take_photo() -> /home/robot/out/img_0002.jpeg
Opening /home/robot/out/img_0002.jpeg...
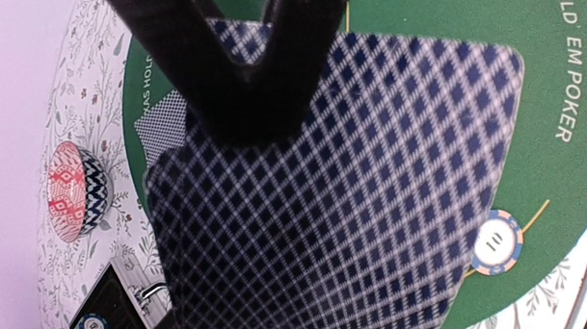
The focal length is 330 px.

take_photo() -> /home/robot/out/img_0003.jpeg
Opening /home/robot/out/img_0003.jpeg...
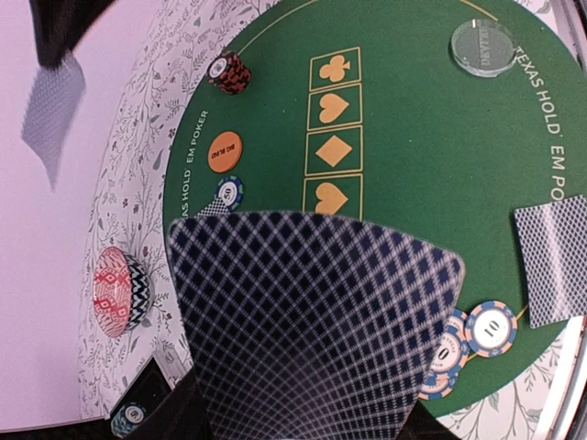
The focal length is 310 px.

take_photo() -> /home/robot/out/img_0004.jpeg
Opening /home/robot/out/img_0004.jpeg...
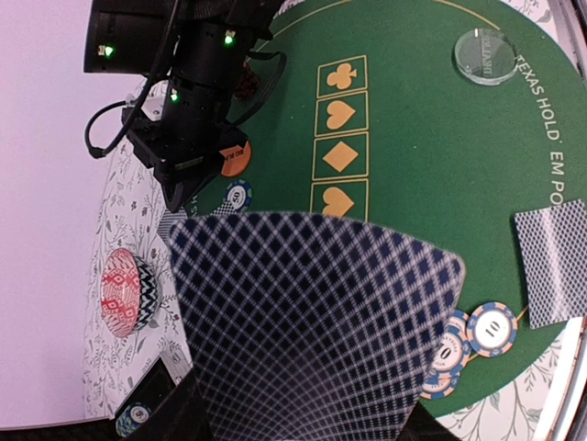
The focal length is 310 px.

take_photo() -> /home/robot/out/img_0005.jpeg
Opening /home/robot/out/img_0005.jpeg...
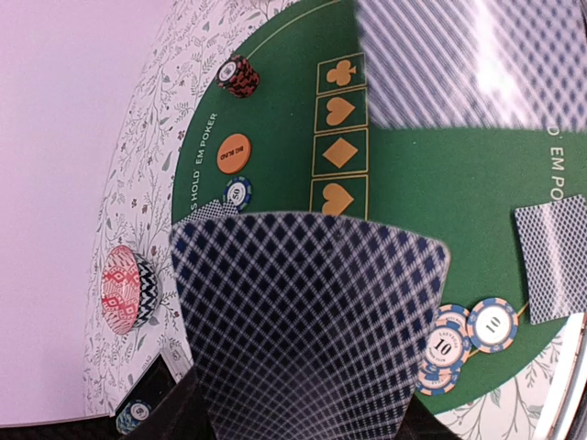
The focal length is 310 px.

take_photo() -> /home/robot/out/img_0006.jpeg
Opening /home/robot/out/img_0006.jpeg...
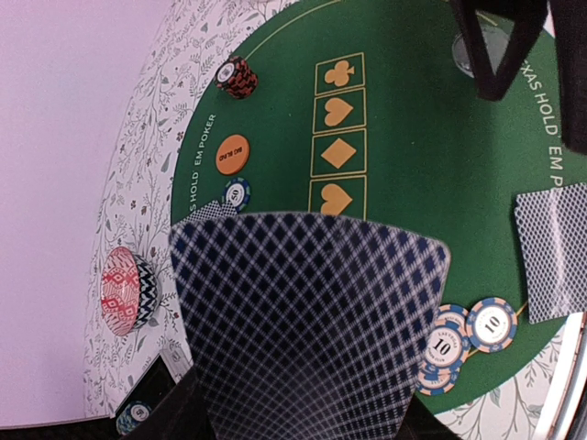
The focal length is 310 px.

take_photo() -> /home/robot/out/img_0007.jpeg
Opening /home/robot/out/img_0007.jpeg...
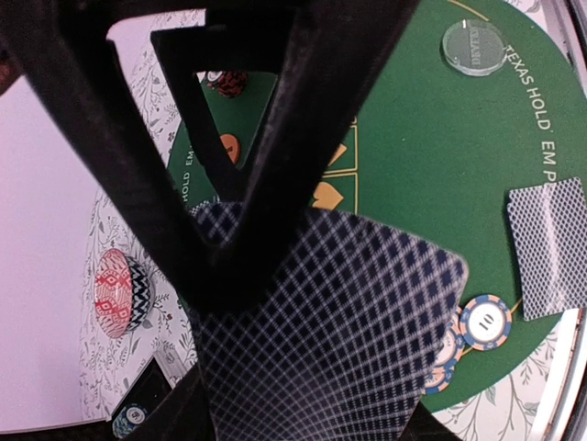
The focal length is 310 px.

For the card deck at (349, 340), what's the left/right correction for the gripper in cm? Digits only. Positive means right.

1.1

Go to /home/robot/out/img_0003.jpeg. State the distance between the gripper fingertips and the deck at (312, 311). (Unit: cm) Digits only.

4.6

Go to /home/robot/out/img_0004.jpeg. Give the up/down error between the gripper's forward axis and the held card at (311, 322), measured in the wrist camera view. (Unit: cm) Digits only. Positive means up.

4.2

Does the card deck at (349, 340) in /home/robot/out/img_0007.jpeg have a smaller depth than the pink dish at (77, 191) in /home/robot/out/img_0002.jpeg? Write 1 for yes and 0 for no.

1

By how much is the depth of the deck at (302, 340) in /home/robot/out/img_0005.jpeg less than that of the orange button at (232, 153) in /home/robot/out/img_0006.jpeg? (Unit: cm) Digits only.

28.7

